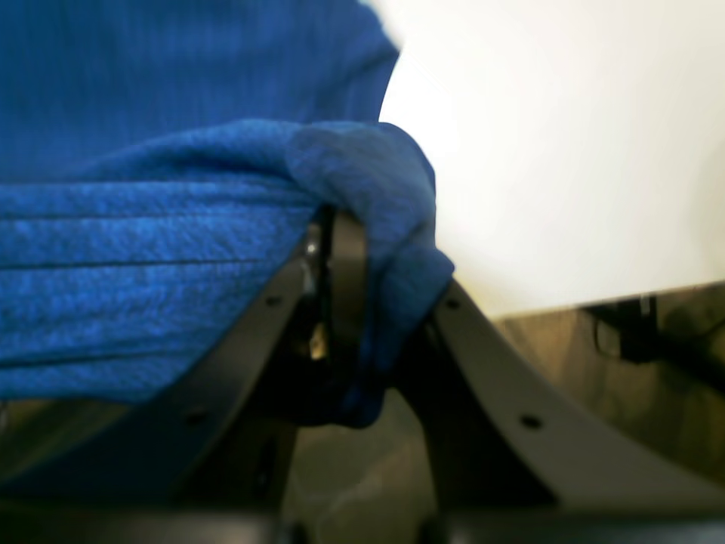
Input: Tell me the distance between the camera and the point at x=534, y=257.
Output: ~25.8 cm
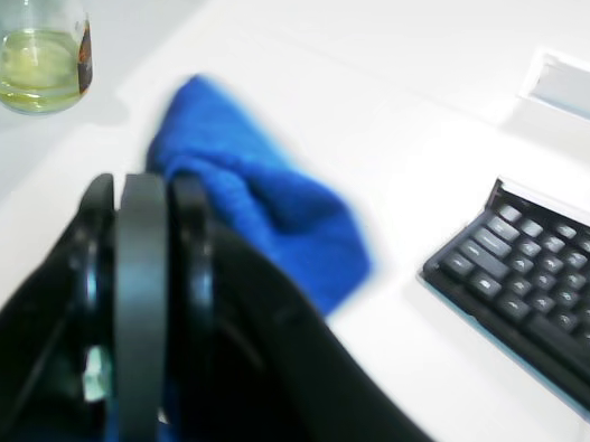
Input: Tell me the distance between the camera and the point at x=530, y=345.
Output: ~48.8 cm
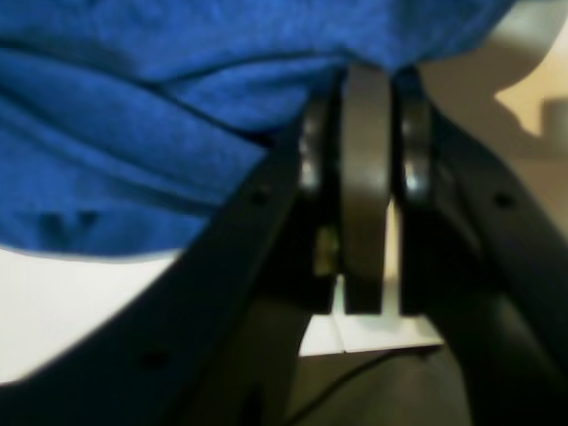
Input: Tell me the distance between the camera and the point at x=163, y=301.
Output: ~6.9 cm
